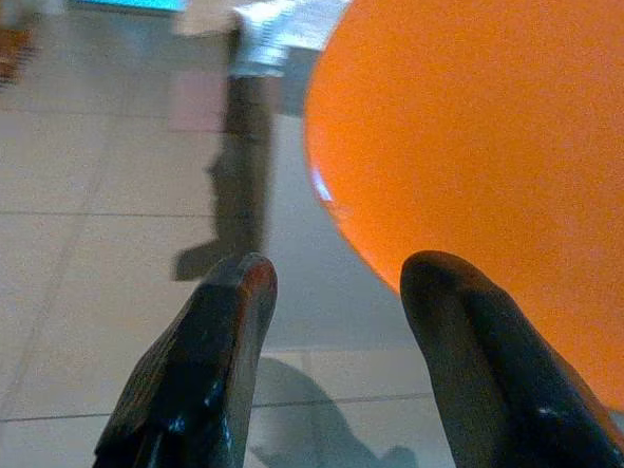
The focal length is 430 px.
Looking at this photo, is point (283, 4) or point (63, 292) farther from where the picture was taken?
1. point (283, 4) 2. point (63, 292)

2

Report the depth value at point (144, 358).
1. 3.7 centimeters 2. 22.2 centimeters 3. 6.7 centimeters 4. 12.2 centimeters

3

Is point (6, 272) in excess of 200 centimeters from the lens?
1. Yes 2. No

2

